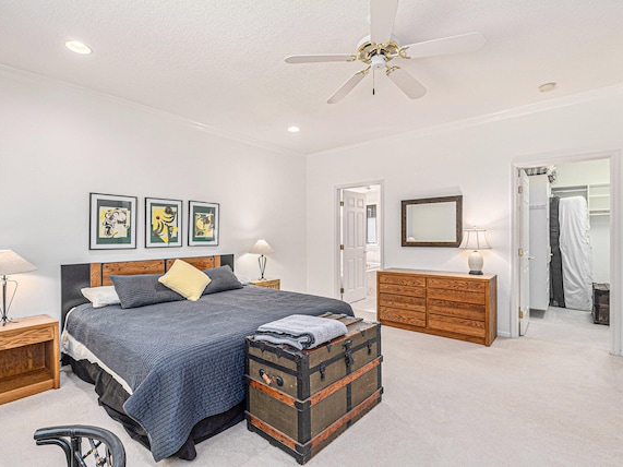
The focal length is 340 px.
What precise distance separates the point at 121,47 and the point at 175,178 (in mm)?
1744

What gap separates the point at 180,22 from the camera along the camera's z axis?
2351 mm

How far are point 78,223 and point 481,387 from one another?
4.03m

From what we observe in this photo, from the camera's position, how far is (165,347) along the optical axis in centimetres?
208

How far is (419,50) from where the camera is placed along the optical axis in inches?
87.6

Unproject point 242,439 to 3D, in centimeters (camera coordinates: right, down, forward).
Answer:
(-44, 130, 217)

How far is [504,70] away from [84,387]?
179 inches

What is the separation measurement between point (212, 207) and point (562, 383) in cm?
418

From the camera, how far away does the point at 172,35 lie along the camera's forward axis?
2499 mm

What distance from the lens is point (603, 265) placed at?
566cm

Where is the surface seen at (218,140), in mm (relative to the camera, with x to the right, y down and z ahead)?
(-1284, -1290, 4728)

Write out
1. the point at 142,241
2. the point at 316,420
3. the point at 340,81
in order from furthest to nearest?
the point at 142,241
the point at 340,81
the point at 316,420

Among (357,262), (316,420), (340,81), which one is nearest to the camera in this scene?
(316,420)

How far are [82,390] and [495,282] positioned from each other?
4.38 meters

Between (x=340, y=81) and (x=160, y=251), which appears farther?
(x=160, y=251)

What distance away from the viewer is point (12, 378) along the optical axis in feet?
9.54

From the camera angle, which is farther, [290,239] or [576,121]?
[290,239]

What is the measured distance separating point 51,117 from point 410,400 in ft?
13.4

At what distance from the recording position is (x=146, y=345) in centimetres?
216

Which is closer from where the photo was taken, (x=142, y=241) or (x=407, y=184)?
(x=142, y=241)

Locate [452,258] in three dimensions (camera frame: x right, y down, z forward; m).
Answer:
(1.87, 0.33, 4.56)

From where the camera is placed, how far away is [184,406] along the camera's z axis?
192 cm

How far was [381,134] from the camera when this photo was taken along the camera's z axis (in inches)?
196
